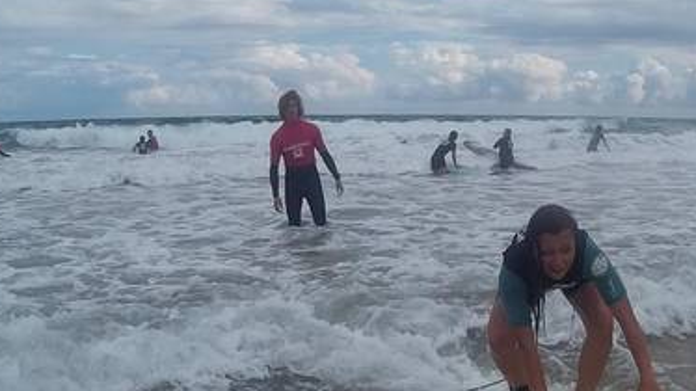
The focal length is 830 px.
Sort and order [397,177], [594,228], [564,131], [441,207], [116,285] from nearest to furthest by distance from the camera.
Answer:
[116,285]
[594,228]
[441,207]
[397,177]
[564,131]

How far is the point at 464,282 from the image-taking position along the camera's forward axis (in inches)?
310

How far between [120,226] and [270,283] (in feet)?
15.6

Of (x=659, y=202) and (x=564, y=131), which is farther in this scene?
(x=564, y=131)

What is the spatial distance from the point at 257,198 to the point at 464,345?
388 inches

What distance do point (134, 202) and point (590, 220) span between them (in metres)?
8.00

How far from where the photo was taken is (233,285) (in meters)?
8.02

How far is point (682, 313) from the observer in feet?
21.7

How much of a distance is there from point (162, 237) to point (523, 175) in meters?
10.7

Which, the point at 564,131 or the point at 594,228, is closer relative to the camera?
the point at 594,228

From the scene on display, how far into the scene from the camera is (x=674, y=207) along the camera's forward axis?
1259 centimetres

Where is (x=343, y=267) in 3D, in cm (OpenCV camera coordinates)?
(-3, 75, 873)

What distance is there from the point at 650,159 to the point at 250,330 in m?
23.3

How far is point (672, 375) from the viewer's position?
5.30m

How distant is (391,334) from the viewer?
6299 mm

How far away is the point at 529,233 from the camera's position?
3.98 metres

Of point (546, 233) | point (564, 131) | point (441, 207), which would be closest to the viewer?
point (546, 233)

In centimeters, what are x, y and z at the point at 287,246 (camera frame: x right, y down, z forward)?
(-69, 61, 1004)

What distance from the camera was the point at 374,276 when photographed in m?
8.22

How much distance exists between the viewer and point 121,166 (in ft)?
77.0

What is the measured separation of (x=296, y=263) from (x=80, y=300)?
221 centimetres

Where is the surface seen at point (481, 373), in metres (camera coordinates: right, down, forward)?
(0.90, 1.21, 5.54)

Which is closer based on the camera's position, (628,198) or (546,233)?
(546,233)
